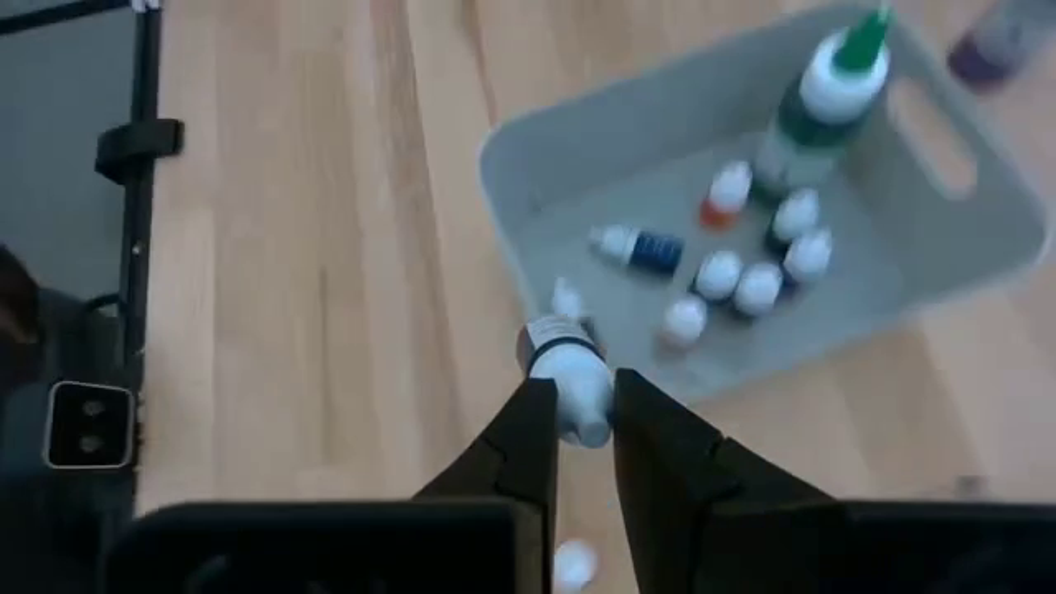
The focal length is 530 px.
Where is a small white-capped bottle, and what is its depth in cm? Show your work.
Pixel: (716, 279)
Opposite edges: (702, 266), (737, 284)
Size in pixels = sqrt((737 - 702)^2 + (284 - 266)^2) = 39 px
Physical size: about 1.8 cm
Distance from the camera = focal length * physical size / size in pixels = 530 * 1.8 / 39 = 24.5 cm
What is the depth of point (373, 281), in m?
0.305
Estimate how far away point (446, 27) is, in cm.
35.7
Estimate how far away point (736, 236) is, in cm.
28.7
